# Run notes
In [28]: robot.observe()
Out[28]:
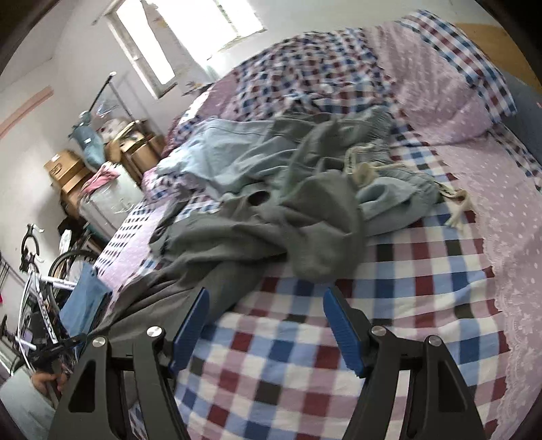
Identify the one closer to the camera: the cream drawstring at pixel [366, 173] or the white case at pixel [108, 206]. cream drawstring
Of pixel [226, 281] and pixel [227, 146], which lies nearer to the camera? pixel [226, 281]
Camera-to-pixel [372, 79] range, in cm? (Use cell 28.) 43.1
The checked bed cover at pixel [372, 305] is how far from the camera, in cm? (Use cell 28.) 20.1
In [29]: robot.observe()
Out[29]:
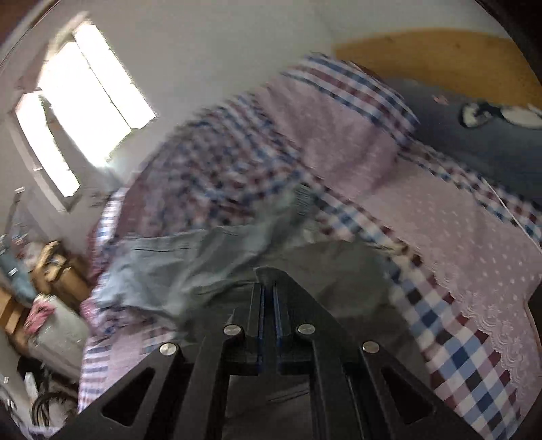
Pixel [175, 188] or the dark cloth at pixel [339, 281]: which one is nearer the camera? dark cloth at pixel [339, 281]
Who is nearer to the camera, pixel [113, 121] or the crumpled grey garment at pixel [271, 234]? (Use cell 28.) crumpled grey garment at pixel [271, 234]
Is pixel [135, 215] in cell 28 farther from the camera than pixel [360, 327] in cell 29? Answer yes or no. yes
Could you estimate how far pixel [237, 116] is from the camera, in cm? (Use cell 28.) 65.4
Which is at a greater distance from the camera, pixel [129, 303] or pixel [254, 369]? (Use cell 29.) pixel [129, 303]
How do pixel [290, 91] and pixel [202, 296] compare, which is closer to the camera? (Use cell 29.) pixel [202, 296]
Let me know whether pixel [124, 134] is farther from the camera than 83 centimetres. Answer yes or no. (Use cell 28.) yes
